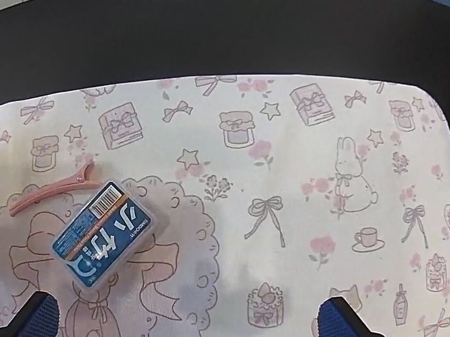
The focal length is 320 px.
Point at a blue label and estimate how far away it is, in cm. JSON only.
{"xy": [93, 241], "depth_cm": 23.6}
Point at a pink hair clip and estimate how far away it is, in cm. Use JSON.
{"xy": [78, 181], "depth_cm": 26.5}
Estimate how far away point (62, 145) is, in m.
0.284
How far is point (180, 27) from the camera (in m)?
0.302
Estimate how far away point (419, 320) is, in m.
0.235
